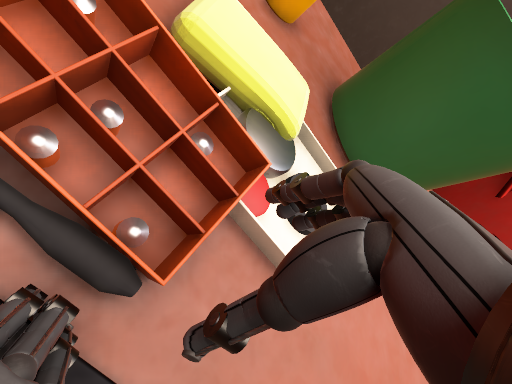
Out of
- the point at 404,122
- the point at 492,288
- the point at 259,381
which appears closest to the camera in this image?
the point at 492,288

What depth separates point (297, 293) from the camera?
8.2 centimetres

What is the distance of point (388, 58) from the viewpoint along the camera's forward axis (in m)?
0.503

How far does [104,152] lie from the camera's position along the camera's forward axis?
216 millimetres

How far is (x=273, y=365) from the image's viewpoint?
0.920 ft

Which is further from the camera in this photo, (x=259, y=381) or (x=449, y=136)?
(x=449, y=136)

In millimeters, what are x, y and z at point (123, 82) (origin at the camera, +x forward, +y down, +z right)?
(215, -87, -105)

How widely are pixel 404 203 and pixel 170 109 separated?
8.95 inches

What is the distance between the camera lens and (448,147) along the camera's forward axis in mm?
446

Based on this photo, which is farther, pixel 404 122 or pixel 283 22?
pixel 283 22

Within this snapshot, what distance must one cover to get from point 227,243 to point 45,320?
17.5 centimetres

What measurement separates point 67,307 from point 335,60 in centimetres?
78.2

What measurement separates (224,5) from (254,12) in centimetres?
19.1

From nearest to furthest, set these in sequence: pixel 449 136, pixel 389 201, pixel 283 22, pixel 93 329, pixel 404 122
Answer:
pixel 389 201
pixel 93 329
pixel 449 136
pixel 404 122
pixel 283 22

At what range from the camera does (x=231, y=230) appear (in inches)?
11.77

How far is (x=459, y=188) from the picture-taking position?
7.187 feet

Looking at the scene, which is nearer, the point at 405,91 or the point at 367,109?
the point at 405,91

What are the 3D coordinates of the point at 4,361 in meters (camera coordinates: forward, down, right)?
(0.102, 0.064, -0.095)

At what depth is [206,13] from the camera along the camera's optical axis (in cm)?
30.7

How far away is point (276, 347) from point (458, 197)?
95.13 inches

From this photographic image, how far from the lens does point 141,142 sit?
23.3cm

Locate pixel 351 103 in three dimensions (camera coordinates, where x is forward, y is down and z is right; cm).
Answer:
(53.6, -17.5, 18.9)

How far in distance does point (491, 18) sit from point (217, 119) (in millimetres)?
418
